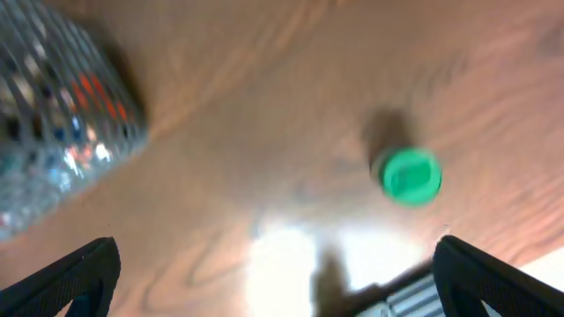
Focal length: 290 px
Question: would the green disc be more than 10 cm across
Return a boolean.
Answer: False

Question: Give the depth of the green disc relative to the camera. (Unit: centimeters)
Answer: 32.7 cm

